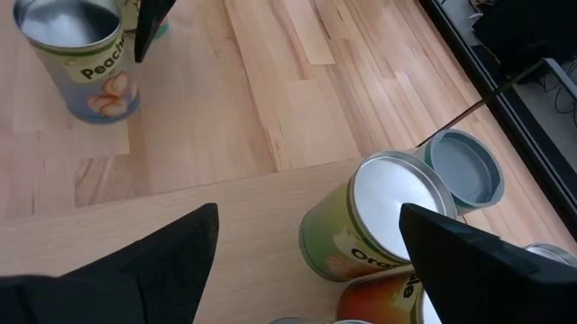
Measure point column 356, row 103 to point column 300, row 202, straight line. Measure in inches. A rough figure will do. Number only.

8

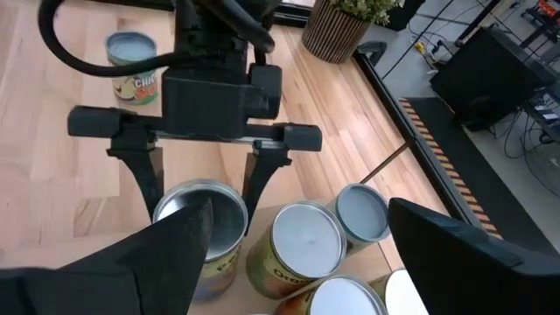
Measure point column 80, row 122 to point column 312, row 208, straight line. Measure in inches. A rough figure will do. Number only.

8

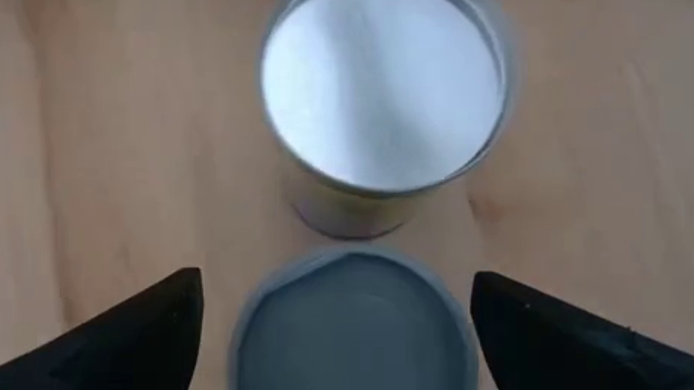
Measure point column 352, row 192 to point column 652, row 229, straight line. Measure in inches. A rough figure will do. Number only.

7

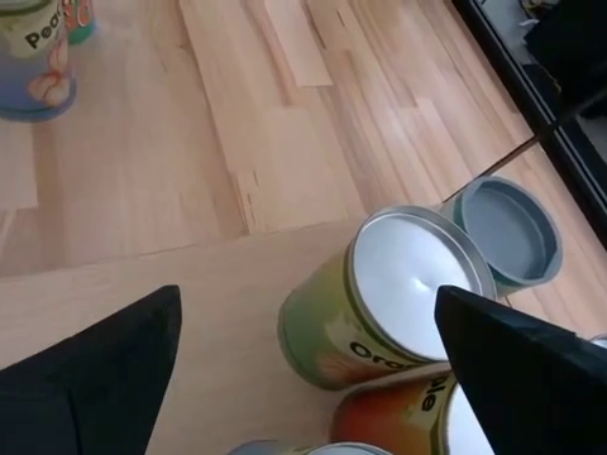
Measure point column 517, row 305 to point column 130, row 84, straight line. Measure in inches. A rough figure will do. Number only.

15

